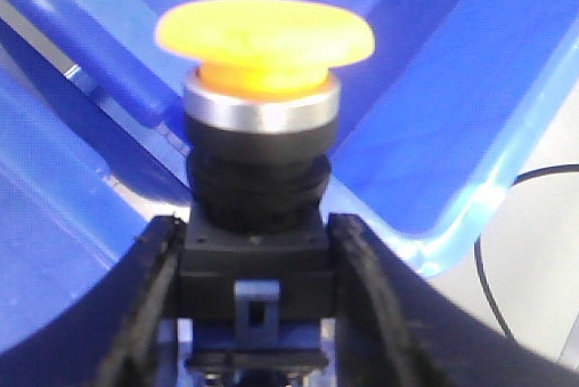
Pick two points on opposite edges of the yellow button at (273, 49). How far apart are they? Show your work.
Real size ~ 3.8 cm
Endpoints: (164, 49), (373, 49)
Size in the image = 373 - 164 = 209 px
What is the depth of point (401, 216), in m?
0.226
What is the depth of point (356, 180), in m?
0.306
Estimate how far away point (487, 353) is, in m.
0.066
